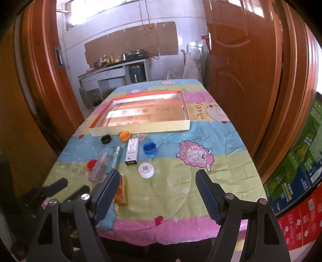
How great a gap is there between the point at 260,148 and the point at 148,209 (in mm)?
654

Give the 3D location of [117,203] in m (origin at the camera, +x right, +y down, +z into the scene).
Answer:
(-0.072, 0.113, 0.186)

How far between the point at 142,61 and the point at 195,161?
5.629 feet

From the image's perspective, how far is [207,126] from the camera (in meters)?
0.331

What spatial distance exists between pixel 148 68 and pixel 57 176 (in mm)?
1918

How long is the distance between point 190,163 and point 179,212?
103 mm

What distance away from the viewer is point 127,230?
156 mm

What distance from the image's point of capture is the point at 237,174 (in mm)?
206

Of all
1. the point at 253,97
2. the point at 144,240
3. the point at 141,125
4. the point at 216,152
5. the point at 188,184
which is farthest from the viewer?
the point at 253,97

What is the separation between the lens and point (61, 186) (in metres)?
0.166

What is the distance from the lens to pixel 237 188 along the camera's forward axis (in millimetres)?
184

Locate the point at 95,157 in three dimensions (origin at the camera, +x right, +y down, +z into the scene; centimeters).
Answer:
(-16.4, 5.1, 28.9)

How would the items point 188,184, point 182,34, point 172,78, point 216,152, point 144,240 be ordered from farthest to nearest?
1. point 182,34
2. point 172,78
3. point 216,152
4. point 188,184
5. point 144,240

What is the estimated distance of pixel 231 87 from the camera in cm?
69.2

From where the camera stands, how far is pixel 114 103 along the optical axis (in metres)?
0.519

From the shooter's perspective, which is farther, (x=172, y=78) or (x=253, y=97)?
(x=172, y=78)

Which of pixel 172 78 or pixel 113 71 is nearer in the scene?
pixel 172 78

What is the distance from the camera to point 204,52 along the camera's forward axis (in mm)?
1395

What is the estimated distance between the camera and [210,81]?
1058 millimetres

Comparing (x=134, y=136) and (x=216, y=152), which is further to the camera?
(x=134, y=136)

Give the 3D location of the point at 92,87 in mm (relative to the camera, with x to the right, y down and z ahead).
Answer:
(-1139, -874, 1782)

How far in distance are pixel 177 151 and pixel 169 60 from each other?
2116mm

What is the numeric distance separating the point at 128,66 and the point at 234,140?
1.877m
